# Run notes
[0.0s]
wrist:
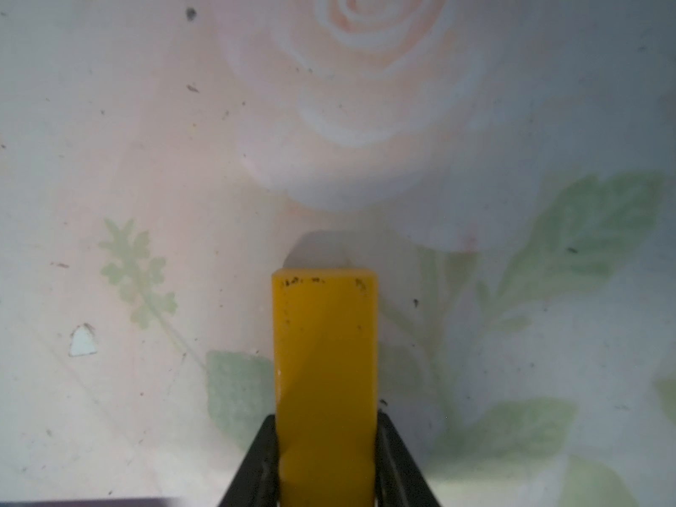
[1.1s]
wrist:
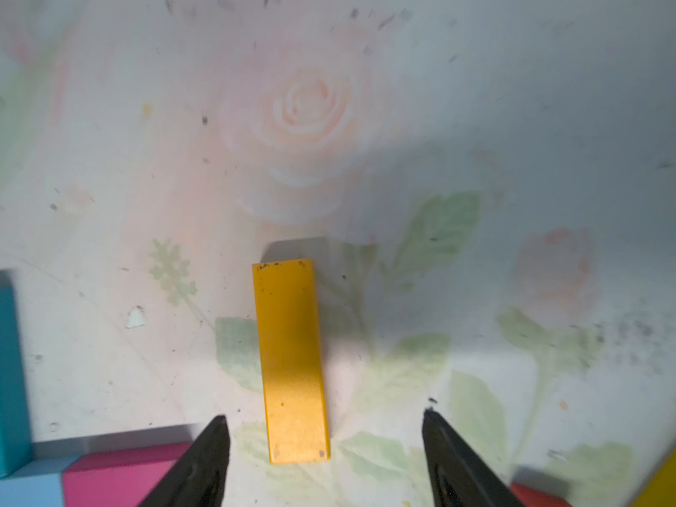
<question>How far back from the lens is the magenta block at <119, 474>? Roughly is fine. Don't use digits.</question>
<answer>Thirteen centimetres</answer>
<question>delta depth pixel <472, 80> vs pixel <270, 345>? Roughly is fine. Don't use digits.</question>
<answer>Two centimetres</answer>
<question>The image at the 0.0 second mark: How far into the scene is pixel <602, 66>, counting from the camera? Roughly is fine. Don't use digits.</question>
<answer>Nine centimetres</answer>
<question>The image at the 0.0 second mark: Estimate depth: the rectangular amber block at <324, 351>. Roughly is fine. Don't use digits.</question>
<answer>Eight centimetres</answer>
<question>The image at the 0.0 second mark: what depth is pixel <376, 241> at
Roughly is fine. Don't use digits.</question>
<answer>Nine centimetres</answer>
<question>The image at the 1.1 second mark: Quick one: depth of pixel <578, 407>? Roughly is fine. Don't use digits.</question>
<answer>Fifteen centimetres</answer>
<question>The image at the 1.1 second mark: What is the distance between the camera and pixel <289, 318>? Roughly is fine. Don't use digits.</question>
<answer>Thirteen centimetres</answer>
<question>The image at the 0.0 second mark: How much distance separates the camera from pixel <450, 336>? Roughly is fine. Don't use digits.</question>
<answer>Nine centimetres</answer>
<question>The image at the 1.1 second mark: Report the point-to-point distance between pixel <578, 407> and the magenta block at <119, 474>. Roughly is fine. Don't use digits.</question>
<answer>Twenty-three centimetres</answer>
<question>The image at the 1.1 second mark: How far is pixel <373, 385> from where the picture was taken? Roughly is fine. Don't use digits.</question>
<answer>Fifteen centimetres</answer>
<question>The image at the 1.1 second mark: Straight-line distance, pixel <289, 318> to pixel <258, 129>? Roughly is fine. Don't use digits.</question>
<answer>Nine centimetres</answer>
